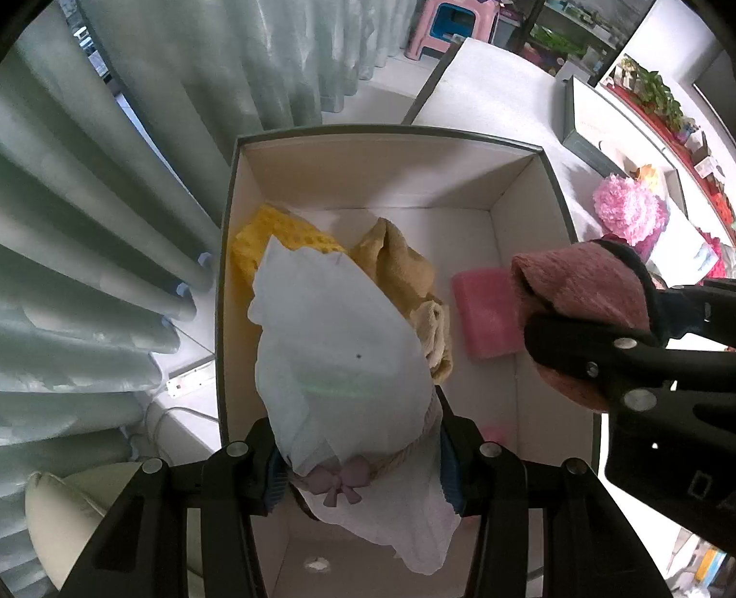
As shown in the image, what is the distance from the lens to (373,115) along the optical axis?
0.941 metres

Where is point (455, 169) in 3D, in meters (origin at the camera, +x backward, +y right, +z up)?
(-0.191, 0.062, 0.092)

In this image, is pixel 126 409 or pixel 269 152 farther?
pixel 126 409

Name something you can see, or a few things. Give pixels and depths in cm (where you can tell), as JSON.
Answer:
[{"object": "white drawstring pouch", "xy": [339, 353], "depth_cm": 6.7}, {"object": "pink sponge", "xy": [483, 310], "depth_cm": 21.1}, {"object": "open grey box", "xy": [459, 199], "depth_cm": 23.0}, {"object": "yellow foam net", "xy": [266, 232]}, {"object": "pink pompom", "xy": [628, 213]}, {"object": "tan cloth", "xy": [401, 271], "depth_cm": 20.0}]

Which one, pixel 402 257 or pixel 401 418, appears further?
pixel 402 257

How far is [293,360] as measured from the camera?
0.066 m

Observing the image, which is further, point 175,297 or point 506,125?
point 175,297

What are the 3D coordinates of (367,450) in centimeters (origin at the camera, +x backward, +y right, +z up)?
(-6.6, 0.0, -3.7)

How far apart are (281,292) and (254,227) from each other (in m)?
0.099

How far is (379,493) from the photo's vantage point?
7.0cm

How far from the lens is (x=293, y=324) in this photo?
0.067 meters

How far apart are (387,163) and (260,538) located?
0.790 feet

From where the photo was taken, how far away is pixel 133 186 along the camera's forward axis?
0.390m

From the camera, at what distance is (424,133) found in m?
0.156

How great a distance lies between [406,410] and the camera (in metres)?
0.071

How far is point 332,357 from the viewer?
6.6 centimetres

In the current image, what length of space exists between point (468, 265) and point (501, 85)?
311 mm

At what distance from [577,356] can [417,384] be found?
0.161ft
